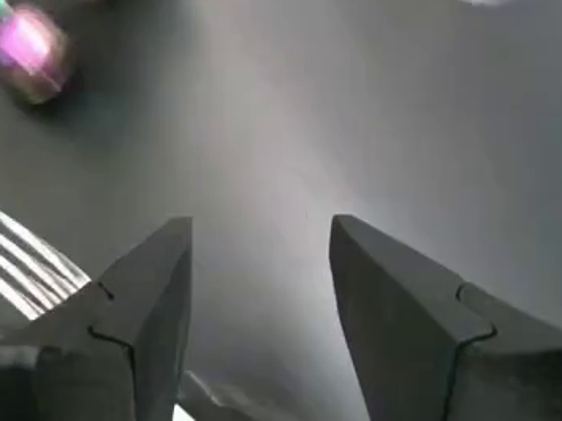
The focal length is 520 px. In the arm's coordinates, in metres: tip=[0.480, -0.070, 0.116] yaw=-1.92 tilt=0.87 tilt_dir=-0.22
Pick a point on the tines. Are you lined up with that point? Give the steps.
Tines: at (18, 261)
Spot straight below the gripper: (280, 323)
Offset right in the image ~ -0.112 m
Offset up in the image ~ 0.028 m
Image right, in the arm's axes = (cos(yaw), sin(yaw)) = (cos(-1.92), sin(-1.92)) = (-0.342, -0.940)
Image up, in the arm's axes = (-sin(yaw), cos(yaw)) = (0.940, -0.342)
Move = offset right * image right + offset up * image up = -0.112 * (-0.342, -0.940) + 0.028 * (0.940, -0.342) = (0.065, 0.096) m
New position = tip + move = (0.480, -0.070) + (0.065, 0.096) = (0.545, 0.026) m
Distance to move = sqrt(0.065**2 + 0.096**2) = 0.116 m
Lined up (within 0.02 m)? 0.116 >= 0.02, so no
